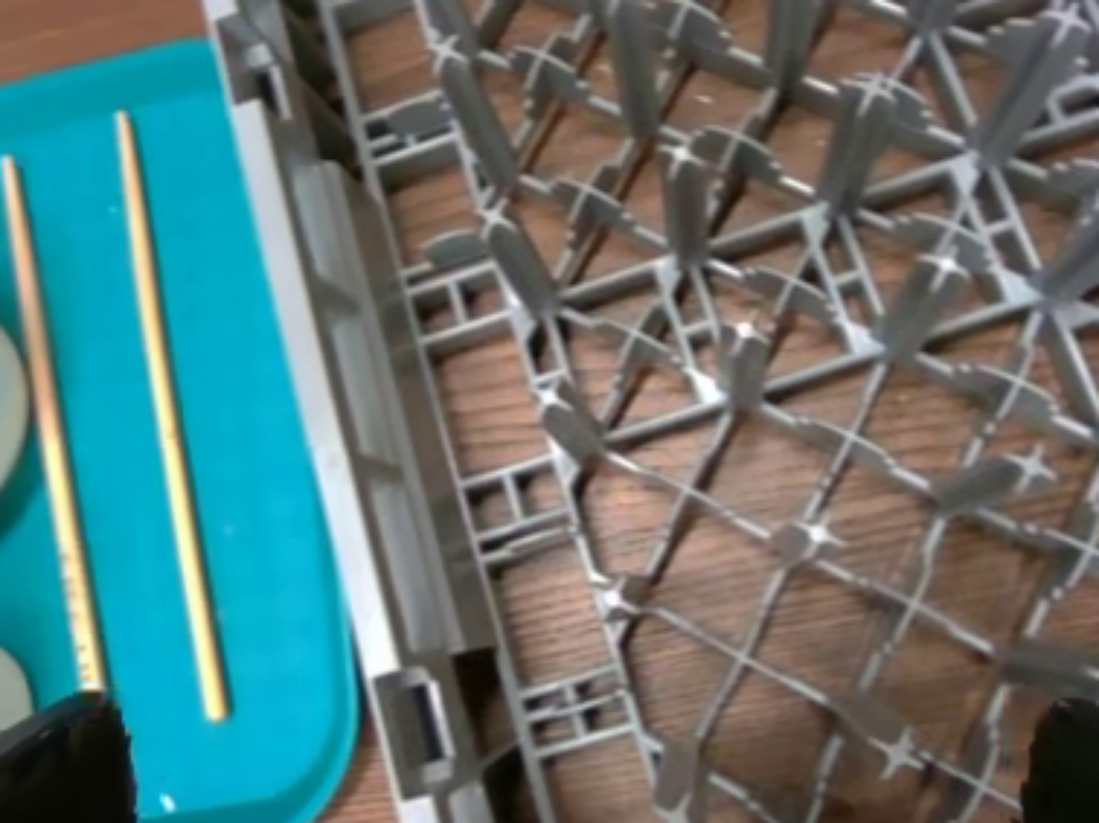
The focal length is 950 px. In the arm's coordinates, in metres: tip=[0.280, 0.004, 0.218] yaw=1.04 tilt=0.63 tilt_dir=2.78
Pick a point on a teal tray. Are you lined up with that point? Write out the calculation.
Teal tray: at (274, 734)
Going straight down, the gripper lands at: (660, 640)
Error right in the image ≈ -0.133 m
Error up in the image ≈ -0.033 m
Image right, in the arm's axes = (cos(yaw), sin(yaw)) = (cos(1.04), sin(1.04)) = (0.506, 0.862)
Image up, in the arm's axes = (-sin(yaw), cos(yaw)) = (-0.862, 0.506)
Move = error right · image right + error up · image up = -0.133 · (0.506, 0.862) + (-0.033) · (-0.862, 0.506) = (-0.039, -0.131) m
Goal = tip + move = (0.280, 0.004) + (-0.039, -0.131) = (0.241, -0.127) m
Distance to move = √((-0.039)² + (-0.131)²) = 0.137 m
Lined up (within 0.02 m)? 0.137 ≥ 0.02, so no
